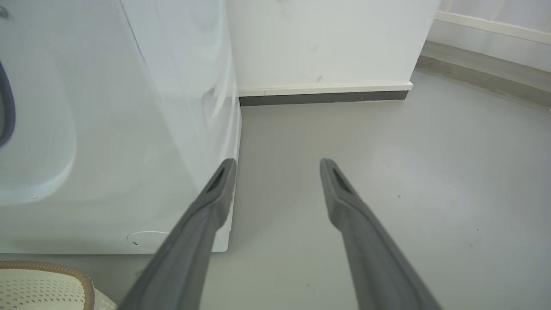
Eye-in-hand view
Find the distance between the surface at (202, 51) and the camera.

12.9 inches

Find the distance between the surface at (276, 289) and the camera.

16.2 inches

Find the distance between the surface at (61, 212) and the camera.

12.0 inches

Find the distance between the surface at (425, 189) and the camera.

22.5 inches

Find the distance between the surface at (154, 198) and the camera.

11.4 inches

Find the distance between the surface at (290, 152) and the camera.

26.8 inches

